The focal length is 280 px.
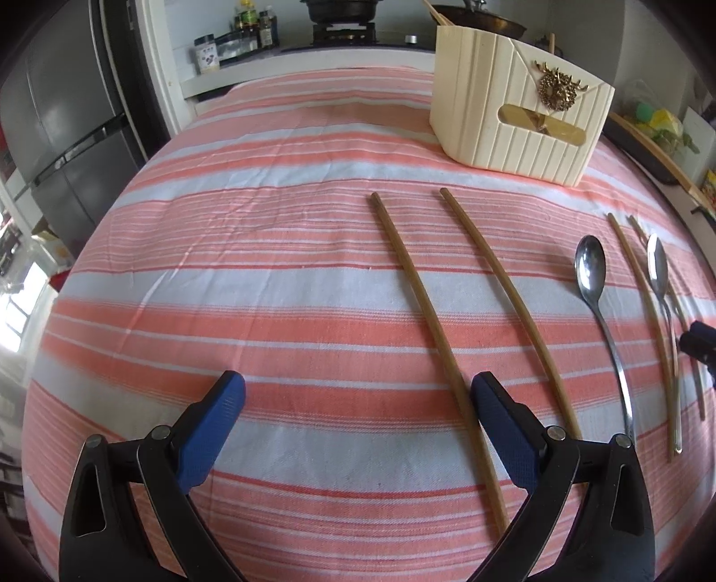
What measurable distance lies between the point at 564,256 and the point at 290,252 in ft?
0.599

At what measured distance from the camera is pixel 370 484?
0.089m

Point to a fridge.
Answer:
(67, 134)

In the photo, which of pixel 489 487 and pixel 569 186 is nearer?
pixel 489 487

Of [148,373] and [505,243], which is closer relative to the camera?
[148,373]

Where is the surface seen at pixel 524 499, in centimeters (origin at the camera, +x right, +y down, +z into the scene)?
(7.3, 8.7, 7.8)

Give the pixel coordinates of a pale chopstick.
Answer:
(647, 295)

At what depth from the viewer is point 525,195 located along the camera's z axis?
18.6cm

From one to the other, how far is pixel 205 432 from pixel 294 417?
40 mm

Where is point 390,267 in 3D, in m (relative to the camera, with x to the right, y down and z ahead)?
(0.019, -0.016, 0.146)

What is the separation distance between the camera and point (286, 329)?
128 millimetres

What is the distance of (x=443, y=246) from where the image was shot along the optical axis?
0.508 ft

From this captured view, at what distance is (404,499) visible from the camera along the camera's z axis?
8.5 cm

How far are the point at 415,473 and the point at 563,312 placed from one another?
0.397 feet

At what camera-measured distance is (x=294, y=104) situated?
12.08 inches

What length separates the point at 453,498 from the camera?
0.083 meters

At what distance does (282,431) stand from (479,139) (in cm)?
24.2

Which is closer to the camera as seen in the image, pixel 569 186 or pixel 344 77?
pixel 569 186

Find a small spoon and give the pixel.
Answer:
(595, 286)

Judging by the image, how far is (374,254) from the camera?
152mm

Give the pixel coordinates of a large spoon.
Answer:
(658, 268)
